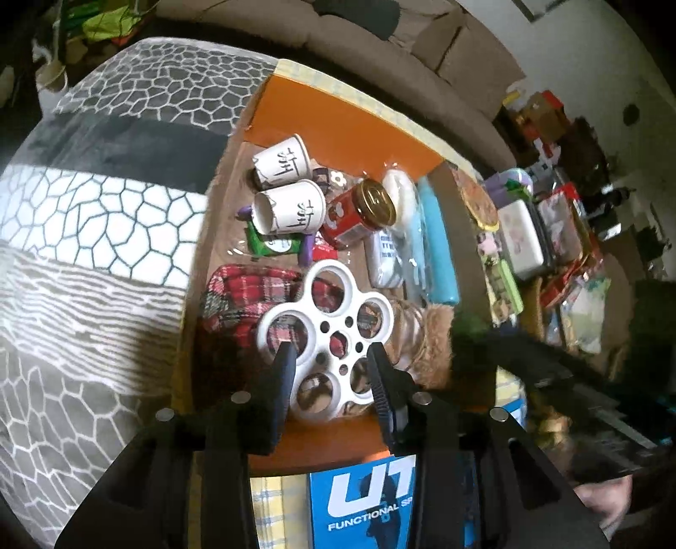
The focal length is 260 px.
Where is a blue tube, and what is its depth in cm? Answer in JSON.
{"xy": [440, 245], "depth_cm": 26.6}
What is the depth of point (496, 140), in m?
1.02
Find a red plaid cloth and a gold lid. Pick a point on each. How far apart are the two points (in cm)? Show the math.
Red plaid cloth: pixel (241, 292), depth ≈ 16.7 cm
Gold lid: pixel (372, 203), depth ≈ 22.2 cm
Difference across the image ≈ 12.2 cm
Depth difference = 22.2 - 16.7 = 5.5 cm
Distance = sqrt(difference across the image^2 + depth difference^2) = sqrt(12.2^2 + 5.5^2) = 13.4 cm
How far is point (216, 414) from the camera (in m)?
0.08
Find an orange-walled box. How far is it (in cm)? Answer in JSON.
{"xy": [338, 123], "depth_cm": 24.1}
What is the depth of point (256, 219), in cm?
20.8
